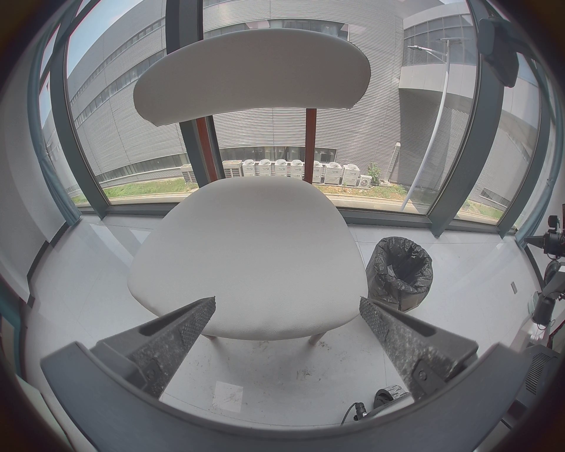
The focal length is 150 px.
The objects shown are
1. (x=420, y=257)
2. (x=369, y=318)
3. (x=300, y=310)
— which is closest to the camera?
(x=369, y=318)

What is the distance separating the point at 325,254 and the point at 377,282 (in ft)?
1.033

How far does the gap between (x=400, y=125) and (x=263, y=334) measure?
934mm

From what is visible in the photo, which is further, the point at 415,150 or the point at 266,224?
the point at 415,150

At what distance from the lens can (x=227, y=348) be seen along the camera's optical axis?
1.476 feet

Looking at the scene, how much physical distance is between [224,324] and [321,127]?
76.9 cm

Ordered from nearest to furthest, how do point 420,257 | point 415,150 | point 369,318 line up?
point 369,318
point 420,257
point 415,150

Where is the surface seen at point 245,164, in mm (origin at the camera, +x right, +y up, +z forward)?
(-192, 333, 773)

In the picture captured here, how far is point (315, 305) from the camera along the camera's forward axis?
0.177 metres

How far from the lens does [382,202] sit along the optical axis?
2.804 feet

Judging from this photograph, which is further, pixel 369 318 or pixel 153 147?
pixel 153 147

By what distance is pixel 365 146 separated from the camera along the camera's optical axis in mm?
643

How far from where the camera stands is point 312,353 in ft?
1.448

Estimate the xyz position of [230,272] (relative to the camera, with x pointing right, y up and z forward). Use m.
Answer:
(-0.073, -0.066, 0.208)

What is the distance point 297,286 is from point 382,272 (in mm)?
352

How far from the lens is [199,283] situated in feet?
0.631

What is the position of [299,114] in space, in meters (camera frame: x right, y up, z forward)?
(0.081, 0.492, 0.583)

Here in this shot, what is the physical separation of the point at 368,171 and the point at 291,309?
823mm

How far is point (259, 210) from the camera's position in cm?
29.2

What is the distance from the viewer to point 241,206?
0.987 feet

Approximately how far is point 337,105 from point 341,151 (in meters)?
0.490

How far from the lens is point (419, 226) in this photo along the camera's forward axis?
0.840m

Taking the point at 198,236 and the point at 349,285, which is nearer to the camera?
the point at 349,285
